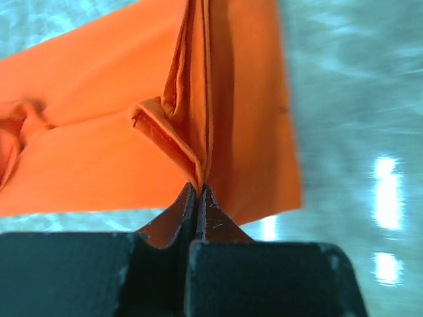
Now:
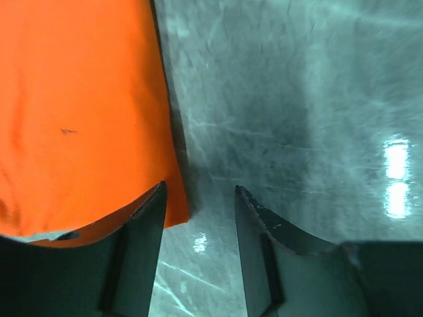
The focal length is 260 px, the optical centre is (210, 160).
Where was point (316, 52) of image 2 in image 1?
[313, 88]
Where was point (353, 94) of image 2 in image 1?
[337, 116]
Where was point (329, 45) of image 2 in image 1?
[322, 85]
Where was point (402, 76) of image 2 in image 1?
[367, 106]
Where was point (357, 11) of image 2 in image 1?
[339, 64]
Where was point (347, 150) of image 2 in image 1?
[333, 154]
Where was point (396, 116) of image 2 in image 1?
[365, 132]
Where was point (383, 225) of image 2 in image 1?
[356, 204]
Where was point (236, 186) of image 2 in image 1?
moved
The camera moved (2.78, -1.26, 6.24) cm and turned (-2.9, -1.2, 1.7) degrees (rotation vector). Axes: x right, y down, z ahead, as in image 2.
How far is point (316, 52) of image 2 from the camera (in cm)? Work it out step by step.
In image 1: (313, 88)
Lens distortion: small
With the camera's turn undone = (313, 88) rotated by (2.9, 1.2, -1.7) degrees = (319, 70)
Parallax in y = 70 - 52 = 18 px
Pixels from centre = 70 - 160 = -90 px
Depth = (focal length × move down - pixels from centre × move ahead) / parallax = (260 × (-1.26) - (-90) × 6.24) / 18 = (-327.6 - (-561.6)) / 18 = 234 / 18 = 13.0 cm
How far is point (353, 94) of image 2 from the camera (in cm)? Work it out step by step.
In image 1: (337, 116)
Lens distortion: small
With the camera's turn undone = (337, 116) rotated by (2.9, 1.2, -1.7) degrees = (344, 98)
Parallax in x = 344 - 353 = -9 px, too small to triangulate
Depth by eye ≈ 12.6 cm
